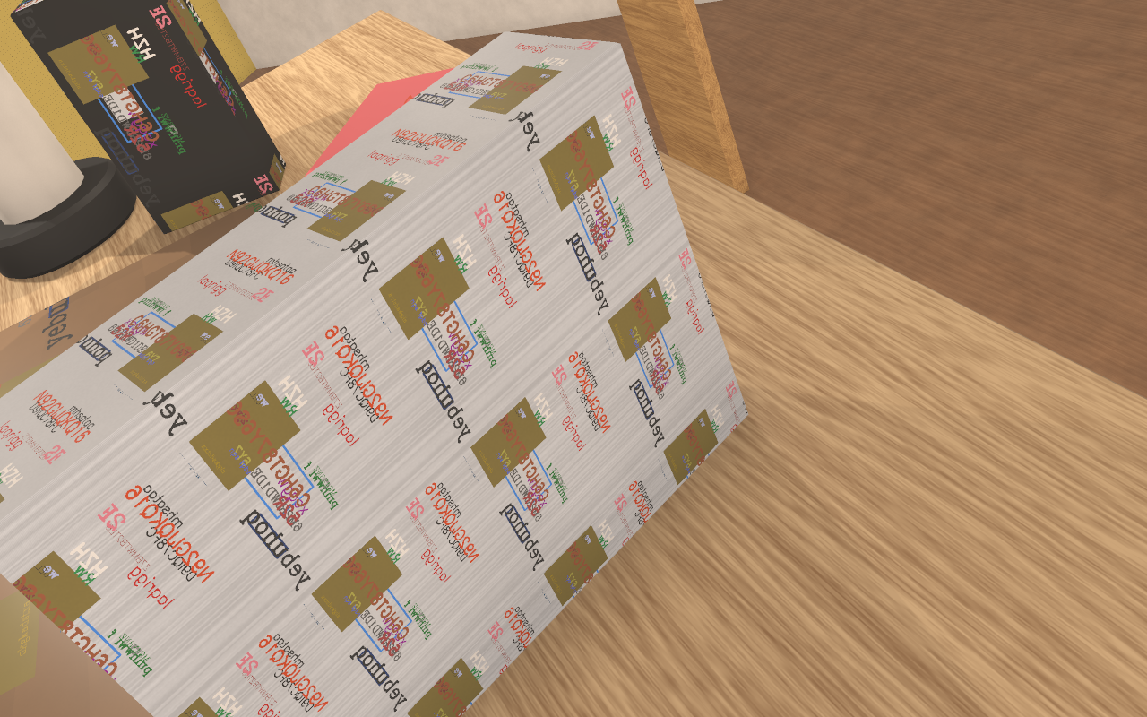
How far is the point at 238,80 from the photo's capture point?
382.2 centimetres

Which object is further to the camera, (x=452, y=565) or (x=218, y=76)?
(x=218, y=76)

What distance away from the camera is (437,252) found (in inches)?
12.19

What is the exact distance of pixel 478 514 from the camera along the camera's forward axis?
0.349 m

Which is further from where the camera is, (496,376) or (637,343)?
(637,343)

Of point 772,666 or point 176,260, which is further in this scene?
point 176,260

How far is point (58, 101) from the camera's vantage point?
128.06 inches

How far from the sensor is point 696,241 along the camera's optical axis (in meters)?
0.536

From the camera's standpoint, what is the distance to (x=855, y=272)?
0.475 meters

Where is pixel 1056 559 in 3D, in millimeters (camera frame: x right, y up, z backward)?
(150, -63, -337)

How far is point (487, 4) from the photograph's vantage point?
325.9 centimetres

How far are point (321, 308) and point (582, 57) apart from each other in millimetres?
115

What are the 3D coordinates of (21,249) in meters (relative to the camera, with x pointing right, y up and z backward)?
(-0.398, 0.078, -0.778)

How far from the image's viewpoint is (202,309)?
29.5 cm

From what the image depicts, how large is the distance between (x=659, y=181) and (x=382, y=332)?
4.45 inches

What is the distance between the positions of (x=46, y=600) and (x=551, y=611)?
0.175 meters

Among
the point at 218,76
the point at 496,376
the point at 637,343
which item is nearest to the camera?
the point at 496,376

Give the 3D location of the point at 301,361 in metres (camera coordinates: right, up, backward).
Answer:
(-0.073, -0.001, -0.290)

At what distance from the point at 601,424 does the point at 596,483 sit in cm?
2.2

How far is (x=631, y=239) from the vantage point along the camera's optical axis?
360mm

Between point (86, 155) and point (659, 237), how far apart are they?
3.392 meters

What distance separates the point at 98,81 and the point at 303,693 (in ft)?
1.722

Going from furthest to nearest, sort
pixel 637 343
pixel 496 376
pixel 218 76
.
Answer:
pixel 218 76 → pixel 637 343 → pixel 496 376
